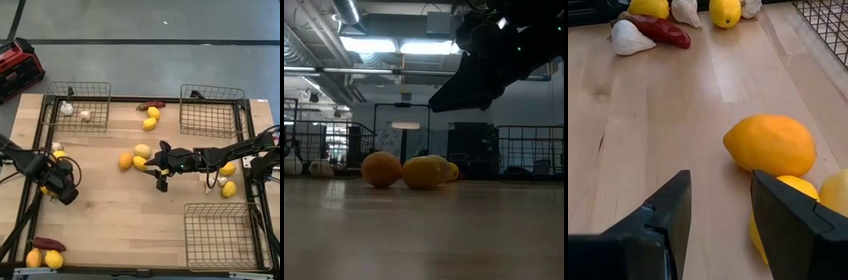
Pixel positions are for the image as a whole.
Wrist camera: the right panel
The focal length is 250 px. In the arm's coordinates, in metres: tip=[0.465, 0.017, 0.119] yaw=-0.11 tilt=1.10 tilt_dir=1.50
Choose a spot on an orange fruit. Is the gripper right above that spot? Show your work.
Orange fruit: at (769, 144)
Where the gripper would land: (719, 263)
Error right in the image ~ 0.045 m
Error up in the image ~ 0.076 m
Image right, in the arm's axes = (cos(yaw), sin(yaw)) = (cos(-0.11), sin(-0.11)) = (0.994, -0.110)
Image up, in the arm's axes = (-sin(yaw), cos(yaw)) = (0.110, 0.994)
Move = error right * image right + error up * image up = 0.045 * (0.994, -0.110) + 0.076 * (0.110, 0.994) = (0.053, 0.071) m
Target = tip + move = (0.465, 0.017) + (0.053, 0.071) = (0.518, 0.088) m
Distance to move = sqrt(0.053**2 + 0.071**2) = 0.089 m
Lined up (within 0.02 m)? 0.089 >= 0.02, so no
